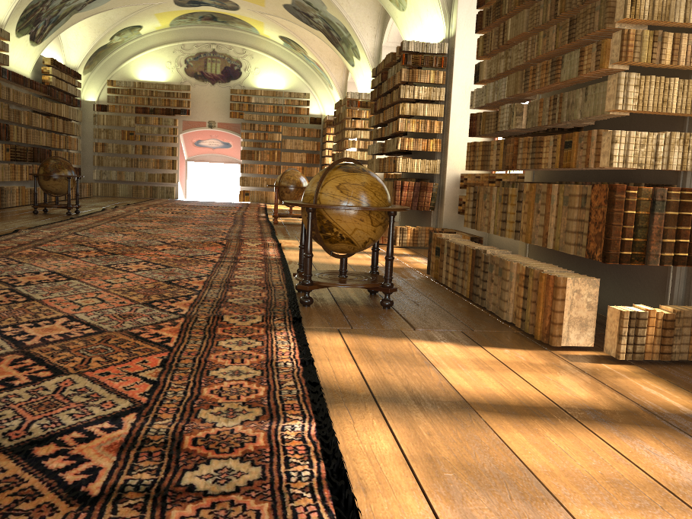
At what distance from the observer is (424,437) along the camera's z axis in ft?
10.8

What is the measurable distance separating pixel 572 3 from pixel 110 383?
486 centimetres

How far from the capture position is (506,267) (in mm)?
6077

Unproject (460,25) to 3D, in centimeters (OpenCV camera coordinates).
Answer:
(212, -435, 1256)

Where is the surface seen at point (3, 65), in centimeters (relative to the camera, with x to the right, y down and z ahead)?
(-961, -544, 1888)

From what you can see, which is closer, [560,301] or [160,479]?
[160,479]

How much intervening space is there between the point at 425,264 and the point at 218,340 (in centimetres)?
583

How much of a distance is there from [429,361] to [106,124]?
26420 millimetres

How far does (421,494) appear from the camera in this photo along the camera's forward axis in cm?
268

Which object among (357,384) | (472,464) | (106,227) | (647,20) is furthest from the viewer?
(106,227)

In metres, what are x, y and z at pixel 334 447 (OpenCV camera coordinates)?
(-0.05, 0.84, 3.03)

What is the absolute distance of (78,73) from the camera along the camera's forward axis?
2593 cm

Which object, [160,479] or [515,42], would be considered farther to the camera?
[515,42]

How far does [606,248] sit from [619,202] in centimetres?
35

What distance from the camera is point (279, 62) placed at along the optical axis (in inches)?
1161

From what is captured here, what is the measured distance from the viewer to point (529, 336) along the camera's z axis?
5628 millimetres

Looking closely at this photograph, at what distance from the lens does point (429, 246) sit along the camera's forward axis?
347 inches

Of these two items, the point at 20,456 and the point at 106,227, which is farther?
the point at 106,227

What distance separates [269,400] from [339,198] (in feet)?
10.0

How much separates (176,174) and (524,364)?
25.8 m

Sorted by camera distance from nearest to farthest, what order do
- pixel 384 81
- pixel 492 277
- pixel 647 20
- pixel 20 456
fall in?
pixel 20 456
pixel 647 20
pixel 492 277
pixel 384 81

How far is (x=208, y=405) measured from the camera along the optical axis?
349 cm

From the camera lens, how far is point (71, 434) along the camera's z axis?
3.02 m
